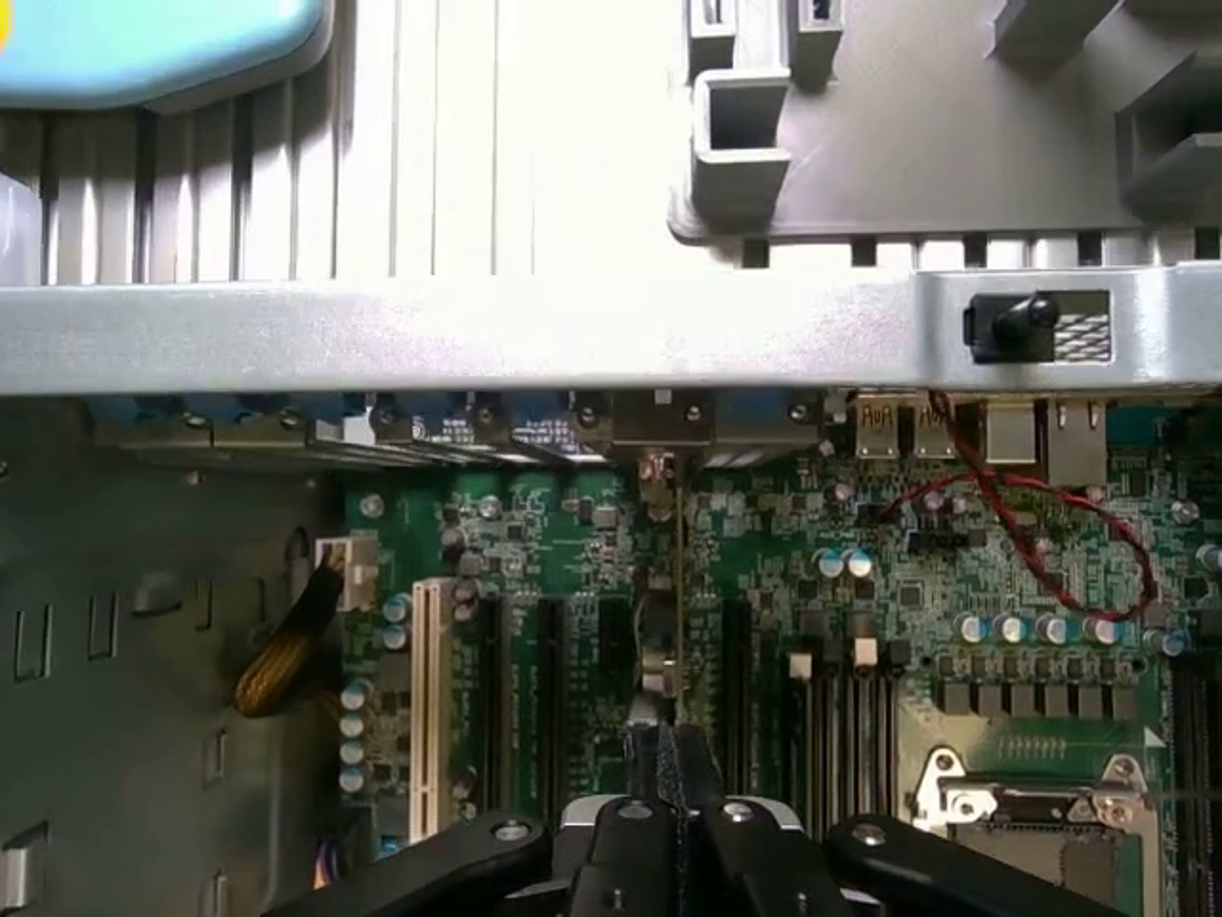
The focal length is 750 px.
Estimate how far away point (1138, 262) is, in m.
0.27
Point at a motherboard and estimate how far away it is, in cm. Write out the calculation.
Pixel: (871, 660)
Endpoints: (344, 643), (1199, 663)
Span in pixels = sqrt((1199 - 344)**2 + (663 - 643)**2) = 855 px
Real span ~ 28.2 cm
Depth = focal length * real span / span in pixels = 750 * 28.2 / 855 = 24.7 cm
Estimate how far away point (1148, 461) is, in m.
0.24
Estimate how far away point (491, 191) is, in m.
0.28
